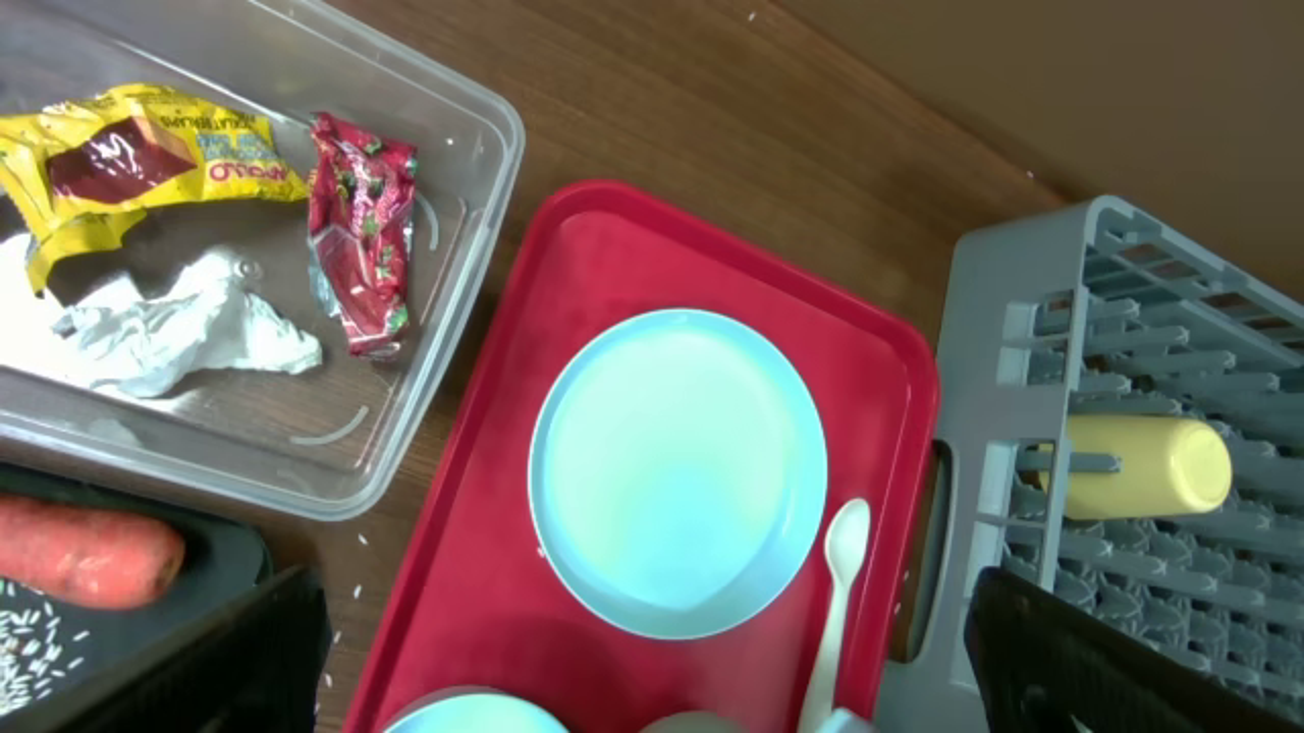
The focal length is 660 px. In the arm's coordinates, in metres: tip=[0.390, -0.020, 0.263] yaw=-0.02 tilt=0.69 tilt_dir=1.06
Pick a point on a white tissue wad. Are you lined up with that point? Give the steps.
White tissue wad: at (210, 326)
Where the gripper would land if lowered straight down: (460, 495)
Offset right in the image ≈ -0.117 m
Offset up in the image ≈ 0.078 m
Image right, in the arm's axes = (cos(yaw), sin(yaw)) = (cos(-0.02), sin(-0.02)) = (1.000, -0.020)
Image up, in the arm's axes = (-sin(yaw), cos(yaw)) = (0.020, 1.000)
Move = offset right × image right + offset up × image up = -0.117 × (1.000, -0.020) + 0.078 × (0.020, 1.000) = (-0.115, 0.080) m
Goal = tip + move = (0.390, -0.020) + (-0.115, 0.080) = (0.275, 0.060) m
Length of the move = √((-0.115)² + 0.080²) = 0.140 m
Lined up (within 0.02 m)? 0.140 ≥ 0.02, so no
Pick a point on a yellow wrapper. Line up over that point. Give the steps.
Yellow wrapper: at (137, 149)
Where the gripper would land if lowered straight down: (460, 495)
Offset right in the image ≈ -0.142 m
Offset up in the image ≈ 0.143 m
Image right, in the arm's axes = (cos(yaw), sin(yaw)) = (cos(-0.02), sin(-0.02)) = (1.000, -0.020)
Image up, in the arm's axes = (-sin(yaw), cos(yaw)) = (0.020, 1.000)
Move = offset right × image right + offset up × image up = -0.142 × (1.000, -0.020) + 0.143 × (0.020, 1.000) = (-0.139, 0.146) m
Goal = tip + move = (0.390, -0.020) + (-0.139, 0.146) = (0.251, 0.126) m
Length of the move = √((-0.139)² + 0.146²) = 0.202 m
Lined up to begin with (within 0.02 m)? 0.202 ≥ 0.02, so no
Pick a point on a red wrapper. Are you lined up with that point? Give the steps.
Red wrapper: at (363, 184)
Where the gripper would land if lowered straight down: (460, 495)
Offset right in the image ≈ -0.057 m
Offset up in the image ≈ 0.155 m
Image right, in the arm's axes = (cos(yaw), sin(yaw)) = (cos(-0.02), sin(-0.02)) = (1.000, -0.020)
Image up, in the arm's axes = (-sin(yaw), cos(yaw)) = (0.020, 1.000)
Move = offset right × image right + offset up × image up = -0.057 × (1.000, -0.020) + 0.155 × (0.020, 1.000) = (-0.054, 0.156) m
Goal = tip + move = (0.390, -0.020) + (-0.054, 0.156) = (0.336, 0.136) m
Length of the move = √((-0.054)² + 0.156²) = 0.165 m
Lined up (within 0.02 m)? 0.165 ≥ 0.02, so no
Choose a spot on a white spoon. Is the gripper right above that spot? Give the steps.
White spoon: at (848, 528)
Where the gripper would land if lowered straight down: (460, 495)
Offset right in the image ≈ 0.241 m
Offset up in the image ≈ -0.022 m
Image right, in the arm's axes = (cos(yaw), sin(yaw)) = (cos(-0.02), sin(-0.02)) = (1.000, -0.020)
Image up, in the arm's axes = (-sin(yaw), cos(yaw)) = (0.020, 1.000)
Move = offset right × image right + offset up × image up = 0.241 × (1.000, -0.020) + (-0.022) × (0.020, 1.000) = (0.241, -0.027) m
Goal = tip + move = (0.390, -0.020) + (0.241, -0.027) = (0.631, -0.047) m
Length of the move = √(0.241² + (-0.027)²) = 0.243 m
Lined up (within 0.02 m)? 0.243 ≥ 0.02, so no
